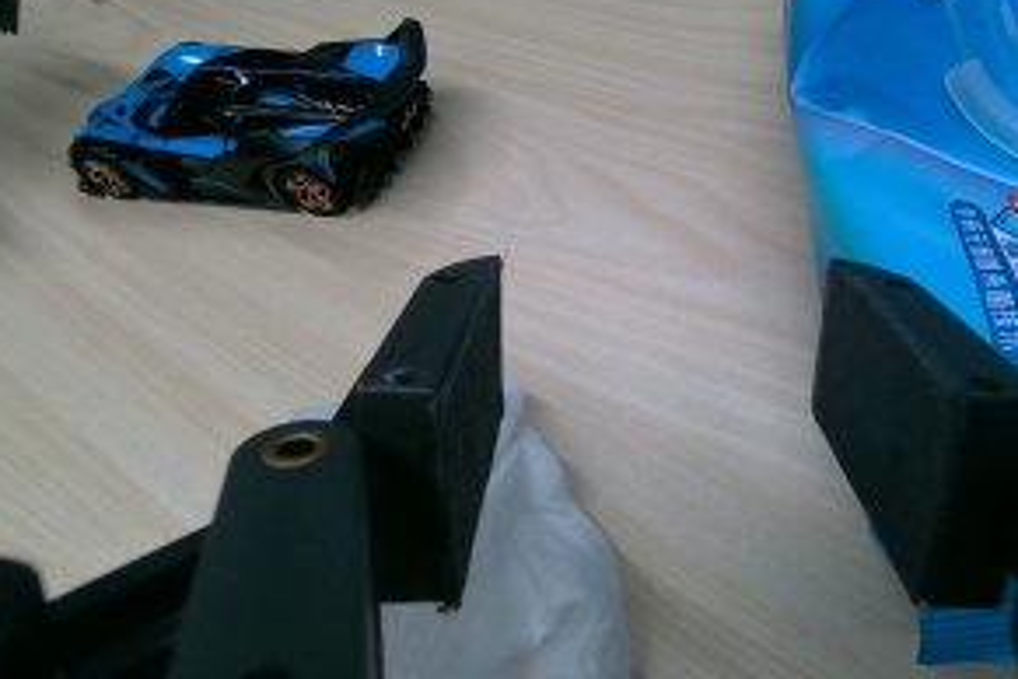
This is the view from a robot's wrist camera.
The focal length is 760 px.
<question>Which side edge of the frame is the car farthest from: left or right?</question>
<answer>Right.</answer>
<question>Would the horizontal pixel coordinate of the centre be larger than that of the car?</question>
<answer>Yes.</answer>
